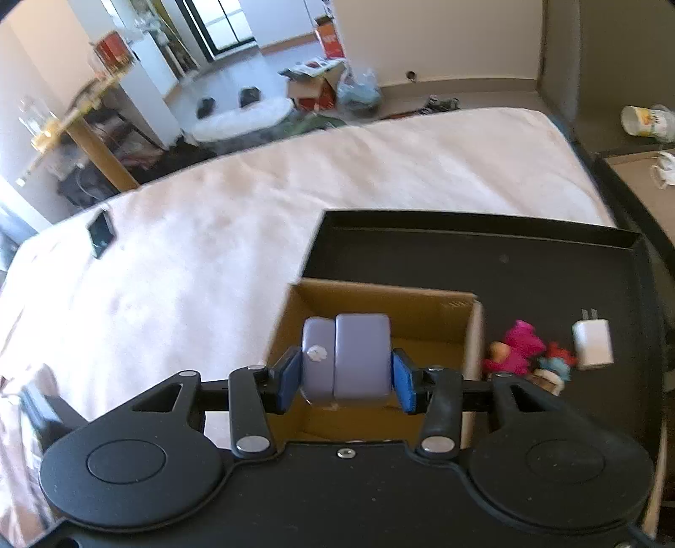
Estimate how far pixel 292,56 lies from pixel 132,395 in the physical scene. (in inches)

92.3 inches

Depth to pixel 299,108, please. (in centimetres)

135.0 centimetres

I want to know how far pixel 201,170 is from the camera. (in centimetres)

56.5 centimetres

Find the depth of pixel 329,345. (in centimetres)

12.5 centimetres

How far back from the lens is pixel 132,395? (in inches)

13.6 inches

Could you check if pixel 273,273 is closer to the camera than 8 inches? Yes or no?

no

